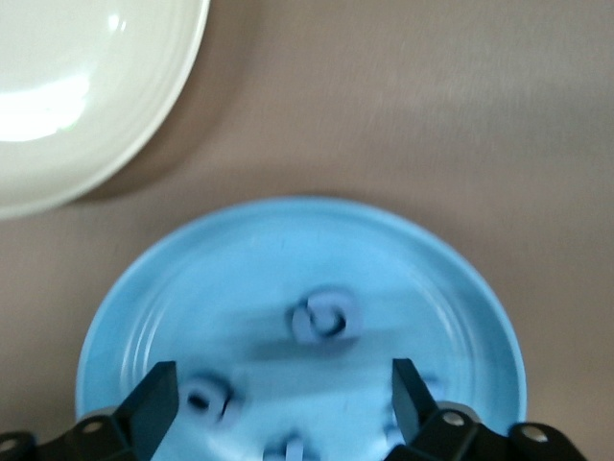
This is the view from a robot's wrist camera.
Question: gap between jaw tips and the blue plate at (192, 289)? Measure in centimeters.
Answer: Roughly 5.5 cm.

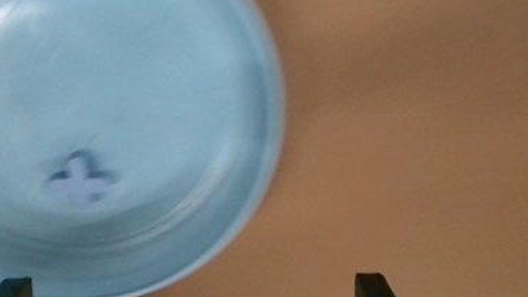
Question: gap between jaw tips and the small blue letter at (80, 180)? Measure in centimeters.
Answer: Roughly 12.8 cm.

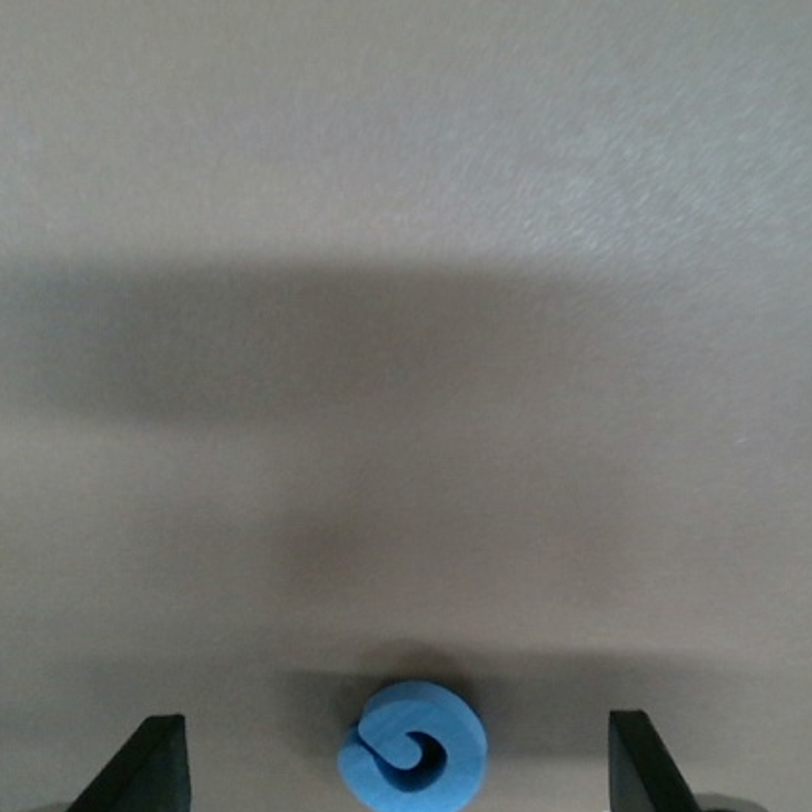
Question: gap between jaw tips and the blue letter at (414, 753)? Measure in centimeters.
Answer: Roughly 0.6 cm.

